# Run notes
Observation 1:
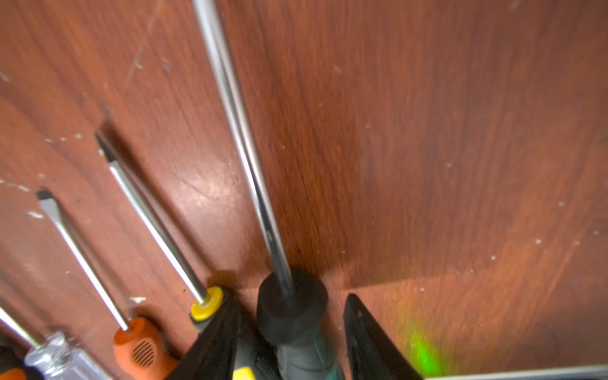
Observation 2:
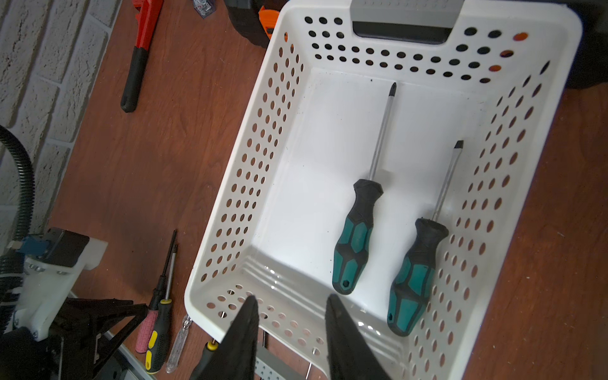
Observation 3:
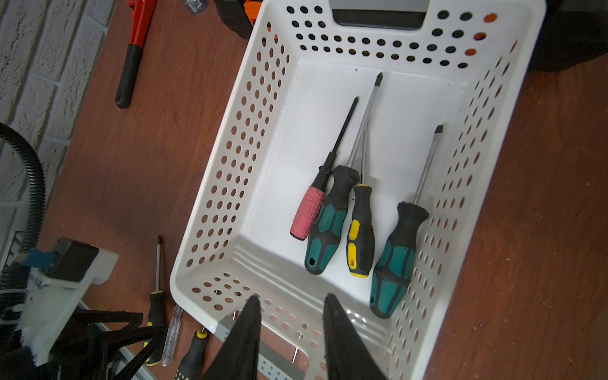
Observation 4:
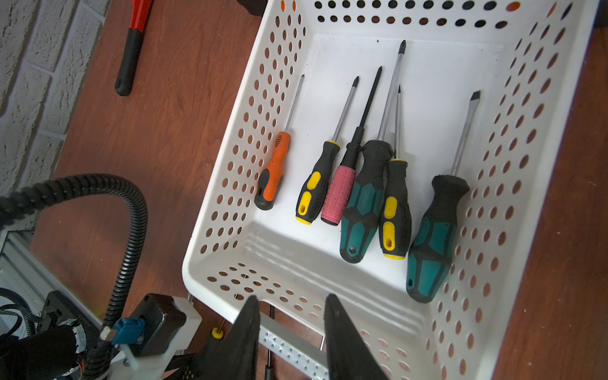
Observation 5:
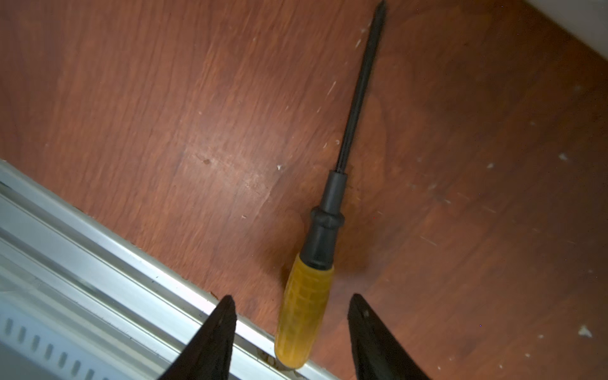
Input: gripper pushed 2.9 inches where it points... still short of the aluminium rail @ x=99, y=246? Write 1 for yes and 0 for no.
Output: 0
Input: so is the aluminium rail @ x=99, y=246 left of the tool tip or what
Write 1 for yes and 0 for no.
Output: 1
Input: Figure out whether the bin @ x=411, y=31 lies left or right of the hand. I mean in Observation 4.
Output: right
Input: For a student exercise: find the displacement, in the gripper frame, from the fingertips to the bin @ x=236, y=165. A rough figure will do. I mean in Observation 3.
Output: left 2 inches, then up 0 inches, then forward 6 inches
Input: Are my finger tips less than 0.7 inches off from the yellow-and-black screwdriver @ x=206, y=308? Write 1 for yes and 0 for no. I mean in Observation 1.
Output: 0
